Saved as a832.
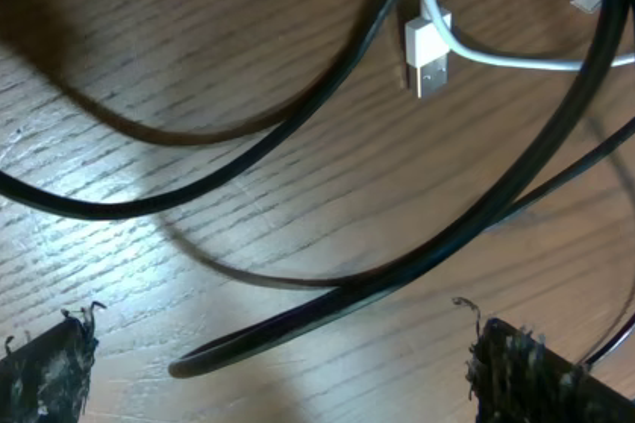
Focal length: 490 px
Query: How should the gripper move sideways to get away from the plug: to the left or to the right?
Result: left
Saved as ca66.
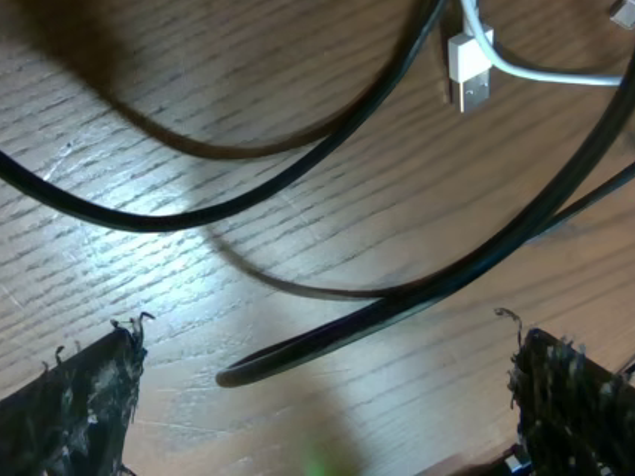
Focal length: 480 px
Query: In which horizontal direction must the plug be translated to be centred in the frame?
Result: left
